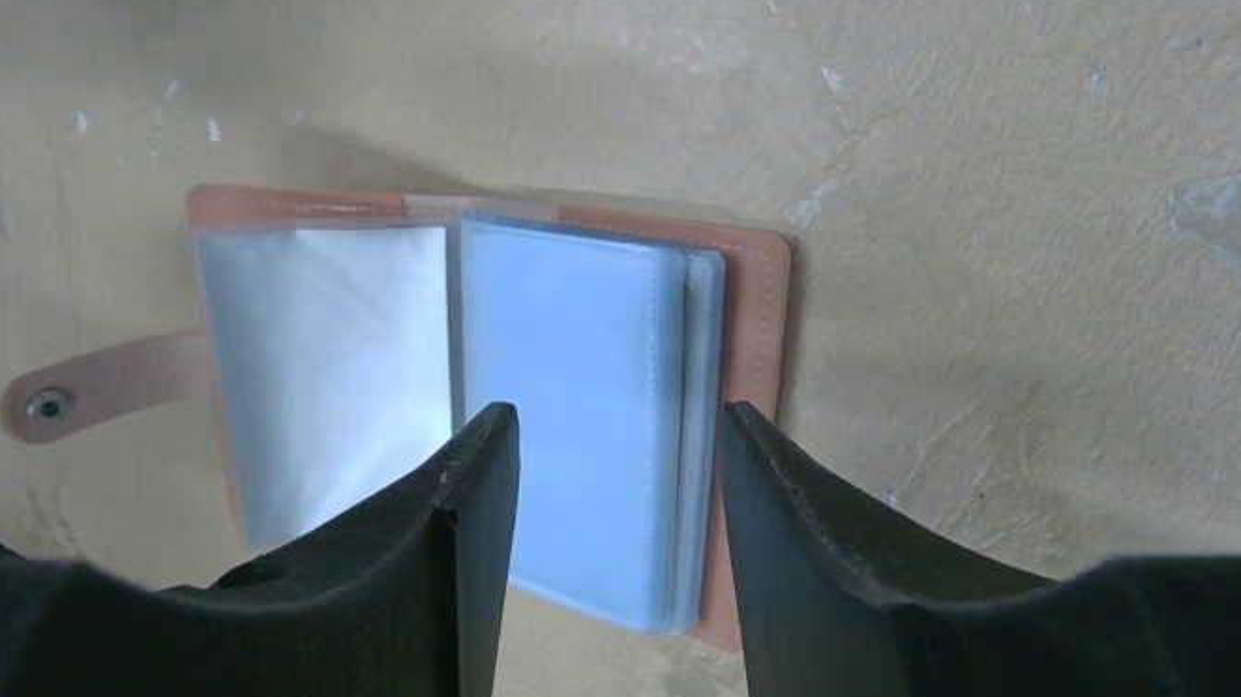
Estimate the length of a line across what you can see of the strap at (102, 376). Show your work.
Actual span ~ 1.9 cm
Endpoints: (94, 350), (115, 416)
Span in pixels = sqrt((115 - 94)**2 + (416 - 350)**2) = 69 px
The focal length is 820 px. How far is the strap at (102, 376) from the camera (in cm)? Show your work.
Depth = focal length * actual span / span in pixels = 820 * 1.9 / 69 = 22.6 cm
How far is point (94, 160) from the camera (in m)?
0.284
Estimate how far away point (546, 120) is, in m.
0.193
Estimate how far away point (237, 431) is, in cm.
20.8
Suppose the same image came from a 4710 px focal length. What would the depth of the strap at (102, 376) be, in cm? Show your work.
Depth = focal length * actual span / span in pixels = 4710 * 1.9 / 69 = 129.7 cm
